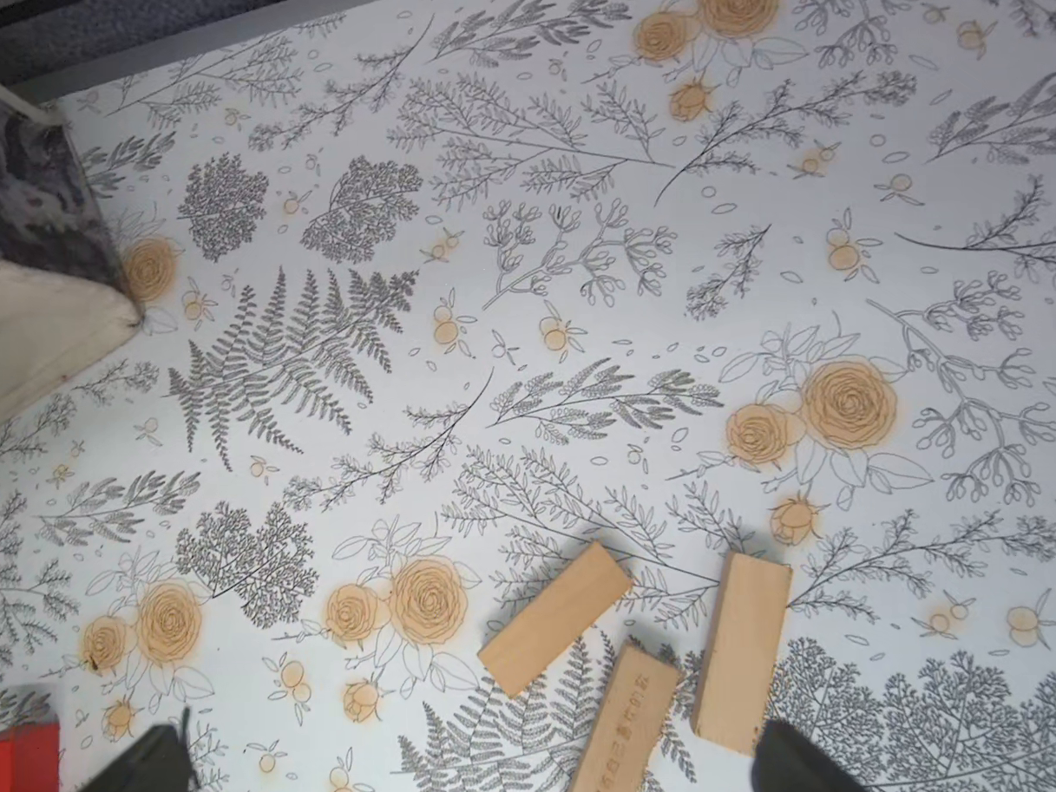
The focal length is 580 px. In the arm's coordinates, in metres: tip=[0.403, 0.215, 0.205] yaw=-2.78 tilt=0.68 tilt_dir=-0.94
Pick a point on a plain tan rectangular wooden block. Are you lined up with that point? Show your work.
Plain tan rectangular wooden block: at (589, 585)
Spot straight below the gripper: (546, 618)
Error right in the picture ~ 0.021 m
Error up in the picture ~ 0.015 m
Picture right, in the arm's axes = (cos(yaw), sin(yaw)) = (cos(-2.78), sin(-2.78)) = (-0.935, -0.354)
Picture up, in the arm's axes = (-sin(yaw), cos(yaw)) = (0.354, -0.935)
Move = error right * picture right + error up * picture up = 0.021 * (-0.935, -0.354) + 0.015 * (0.354, -0.935) = (-0.014, -0.021) m
New position = tip + move = (0.403, 0.215) + (-0.014, -0.021) = (0.389, 0.194) m
Length of the move = sqrt((-0.014)**2 + (-0.021)**2) = 0.025 m
Lined up (within 0.02 m)? 0.025 >= 0.02, so no
